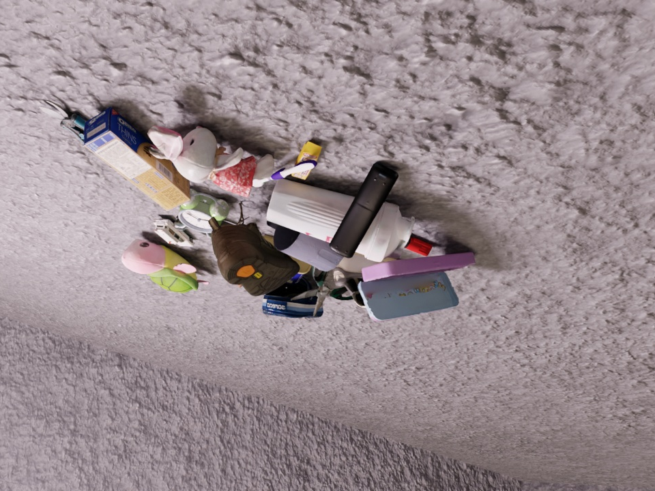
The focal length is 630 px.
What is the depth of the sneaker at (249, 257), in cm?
112.3
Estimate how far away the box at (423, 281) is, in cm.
103.3
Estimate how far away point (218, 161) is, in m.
0.889
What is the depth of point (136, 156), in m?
0.983
